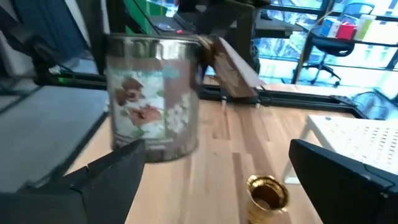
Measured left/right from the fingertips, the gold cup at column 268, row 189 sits 4 cm right.
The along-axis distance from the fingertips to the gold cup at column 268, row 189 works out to 3 cm.
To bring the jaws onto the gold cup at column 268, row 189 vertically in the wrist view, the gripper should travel 6 cm down.
